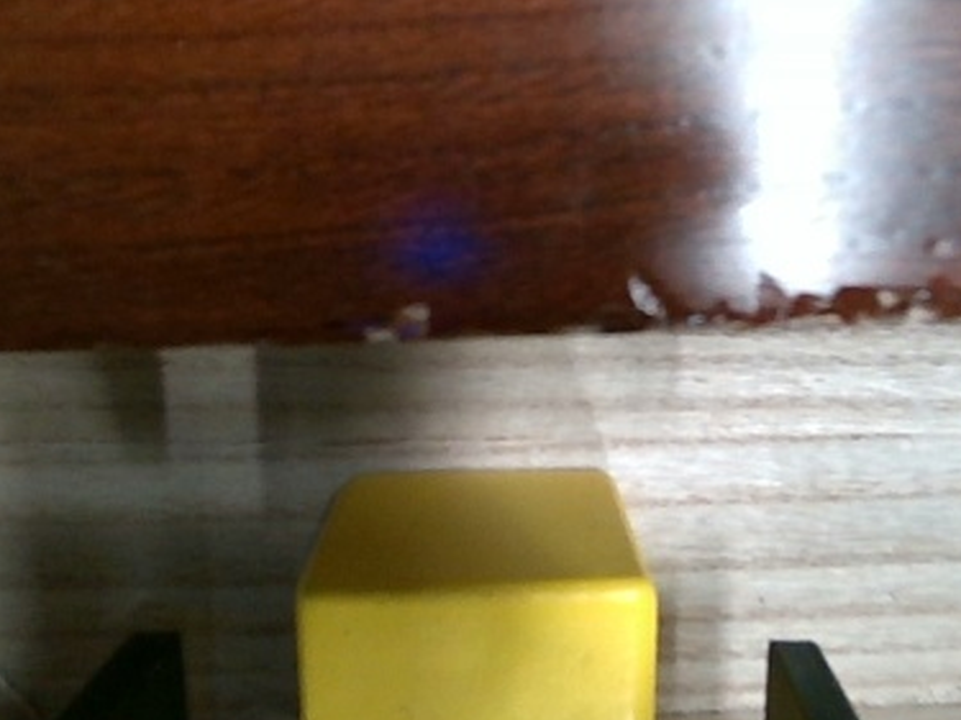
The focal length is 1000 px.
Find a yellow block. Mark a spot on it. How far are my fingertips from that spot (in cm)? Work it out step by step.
Where the fingertips would meet: at (484, 664), depth: about 16.4 cm
Yellow block: at (477, 605), depth: about 13.5 cm
Ahead = object depth - fingertip depth = 13.5 - 16.4 = -2.9 cm
Right of the fingertips: about 0.1 cm
Down from the fingertips: about -1.9 cm
Straight-line distance = sqrt(ahead^2 + right^2 + down^2) = sqrt((-2.9)^2 + 0.1^2 + (-1.9)^2) = 3.5 cm
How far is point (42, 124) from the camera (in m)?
0.09
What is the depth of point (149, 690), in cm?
13.6
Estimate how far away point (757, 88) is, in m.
0.09
